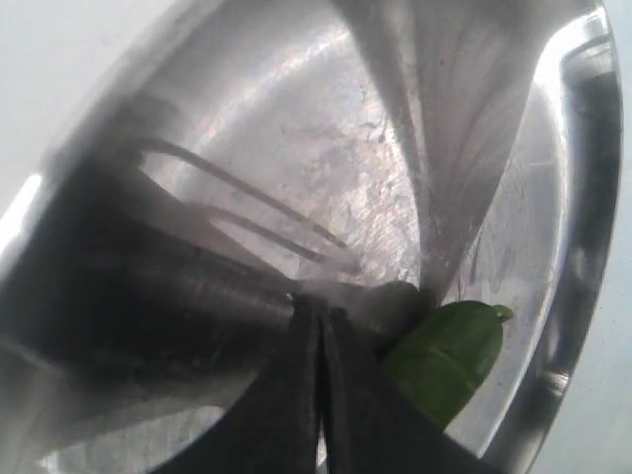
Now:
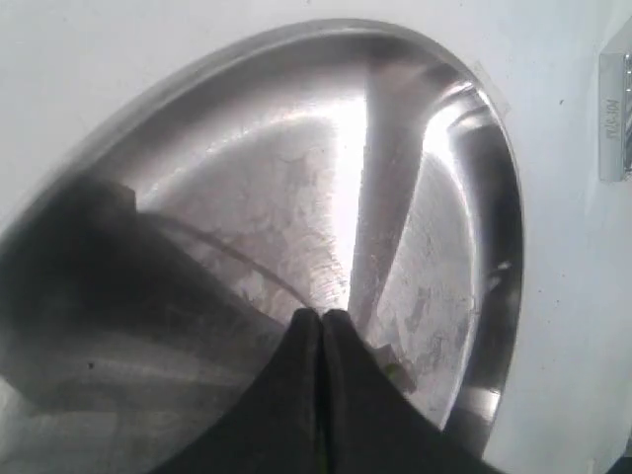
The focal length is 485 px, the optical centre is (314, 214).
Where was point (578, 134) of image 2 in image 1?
out of view
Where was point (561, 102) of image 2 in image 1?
out of view
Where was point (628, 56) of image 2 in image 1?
out of view
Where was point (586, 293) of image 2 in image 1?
out of view
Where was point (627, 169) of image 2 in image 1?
out of view
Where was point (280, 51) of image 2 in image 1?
out of view
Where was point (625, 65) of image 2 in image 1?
out of view
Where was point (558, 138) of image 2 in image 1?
out of view
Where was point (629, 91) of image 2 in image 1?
out of view
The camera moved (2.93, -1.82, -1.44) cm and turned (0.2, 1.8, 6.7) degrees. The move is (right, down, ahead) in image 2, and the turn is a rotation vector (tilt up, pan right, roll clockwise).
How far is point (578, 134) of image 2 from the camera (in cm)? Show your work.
Same point in image 1: out of view, so can't triangulate
Depth by eye ≈ 30.7 cm
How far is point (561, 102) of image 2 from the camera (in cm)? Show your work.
Same point in image 1: out of view, so can't triangulate
Depth by eye ≈ 27.7 cm
